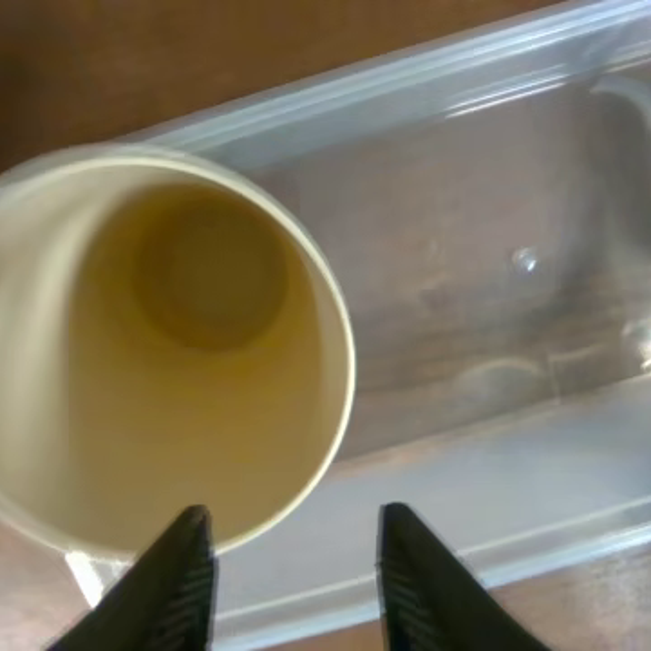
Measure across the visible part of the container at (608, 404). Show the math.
Real size ≈ 19.0 cm
Edge pixels: (466, 34), (605, 552)
Size in the image = √((605 − 466)² + (552 − 34)²) = 536 px
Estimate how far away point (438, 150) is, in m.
0.28
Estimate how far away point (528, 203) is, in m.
0.29
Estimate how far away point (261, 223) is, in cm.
26.8
